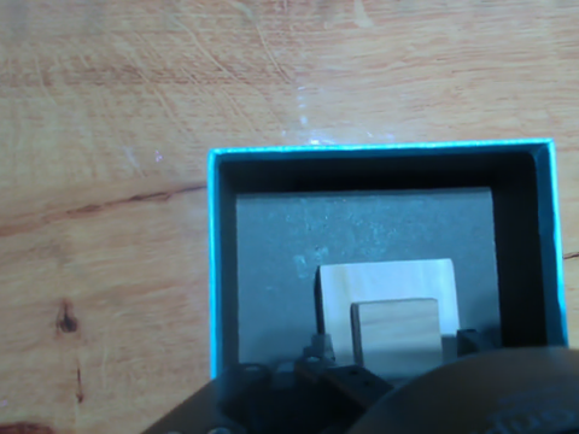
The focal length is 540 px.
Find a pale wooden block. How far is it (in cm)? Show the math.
Pixel: (396, 326)
Opposite edges: (354, 342), (441, 336)
Size in the image = sqrt((441 - 354)^2 + (342 - 336)^2) = 87 px
Actual size: about 3.6 cm
Distance = focal length * actual size / size in the image = 540 * 3.6 / 87 = 22.3 cm
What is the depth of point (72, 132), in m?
0.311
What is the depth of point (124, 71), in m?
0.315
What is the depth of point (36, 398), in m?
0.295
